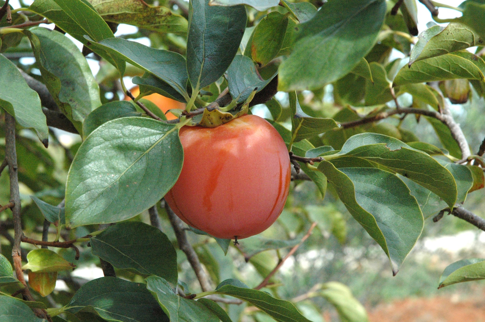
the orange persimmon at x=232, y=178 est. width:
7.3 centimetres
the thin twig at x=16, y=208 est. width:
0.5 centimetres
the green leaf at x=403, y=162 depth from viewpoint:
34.8 centimetres
